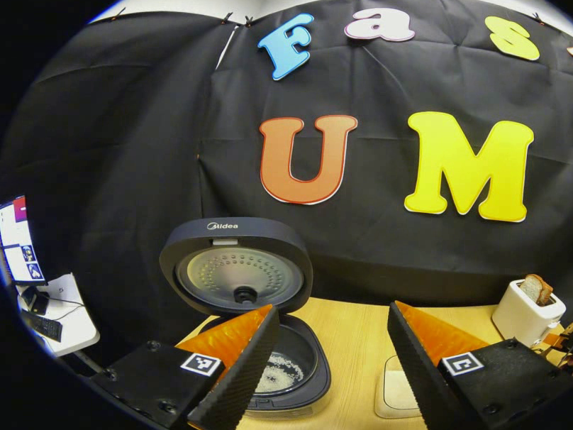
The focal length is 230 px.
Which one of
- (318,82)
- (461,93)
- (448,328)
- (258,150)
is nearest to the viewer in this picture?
(448,328)

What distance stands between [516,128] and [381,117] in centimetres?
40.5

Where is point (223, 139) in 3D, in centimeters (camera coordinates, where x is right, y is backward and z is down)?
(-24.7, -78.9, -31.4)

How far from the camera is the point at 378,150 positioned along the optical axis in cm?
53.2

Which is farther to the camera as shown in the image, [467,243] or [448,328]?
[467,243]

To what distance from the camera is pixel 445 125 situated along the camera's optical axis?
17.24 inches

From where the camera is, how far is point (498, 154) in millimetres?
380

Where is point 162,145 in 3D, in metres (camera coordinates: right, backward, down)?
(-0.502, -0.753, -0.294)

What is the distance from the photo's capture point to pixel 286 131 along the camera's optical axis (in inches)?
26.12

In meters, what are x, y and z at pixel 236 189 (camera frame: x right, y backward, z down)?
(-0.176, -0.773, -0.097)

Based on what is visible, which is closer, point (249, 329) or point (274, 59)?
point (249, 329)

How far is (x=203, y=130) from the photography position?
837 millimetres

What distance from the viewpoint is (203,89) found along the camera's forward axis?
31.54 inches

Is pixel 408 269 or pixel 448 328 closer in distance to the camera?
pixel 448 328

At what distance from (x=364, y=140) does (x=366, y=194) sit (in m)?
0.169

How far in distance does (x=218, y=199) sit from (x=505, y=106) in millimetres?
1034

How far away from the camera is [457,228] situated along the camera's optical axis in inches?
19.08

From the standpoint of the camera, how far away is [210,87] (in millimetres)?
809

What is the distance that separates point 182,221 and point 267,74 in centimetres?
70.8

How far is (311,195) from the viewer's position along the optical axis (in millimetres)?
643

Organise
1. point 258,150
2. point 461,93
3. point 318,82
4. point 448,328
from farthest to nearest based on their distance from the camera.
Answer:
1. point 258,150
2. point 318,82
3. point 461,93
4. point 448,328

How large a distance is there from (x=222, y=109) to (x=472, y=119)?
856mm

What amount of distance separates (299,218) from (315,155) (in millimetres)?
216
